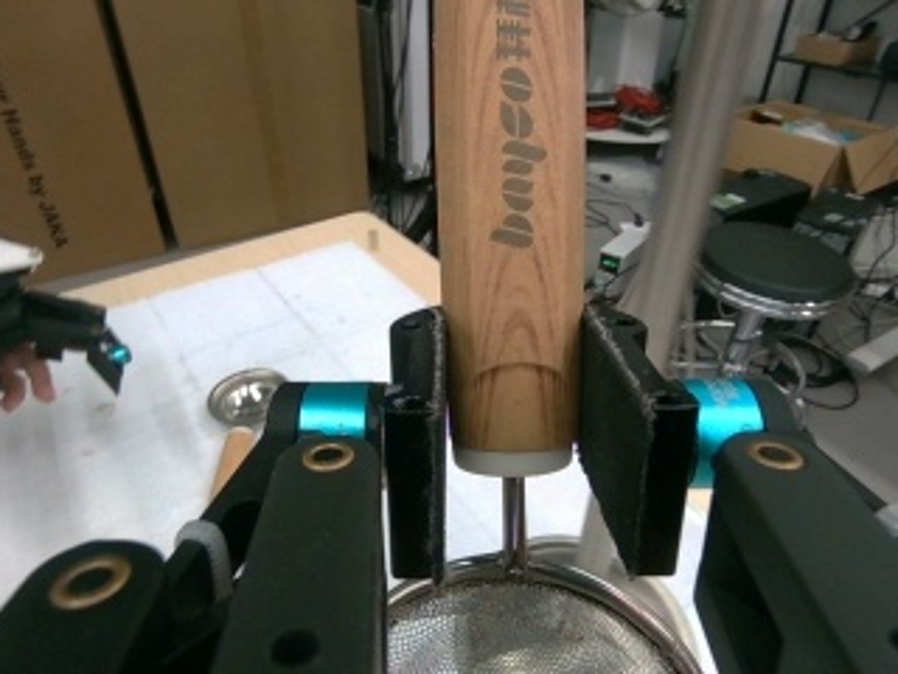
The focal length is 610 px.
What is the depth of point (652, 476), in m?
0.074
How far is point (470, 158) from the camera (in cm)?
9.3
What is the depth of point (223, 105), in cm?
197.0
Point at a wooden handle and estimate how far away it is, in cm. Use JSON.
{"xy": [509, 43], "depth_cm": 9.1}
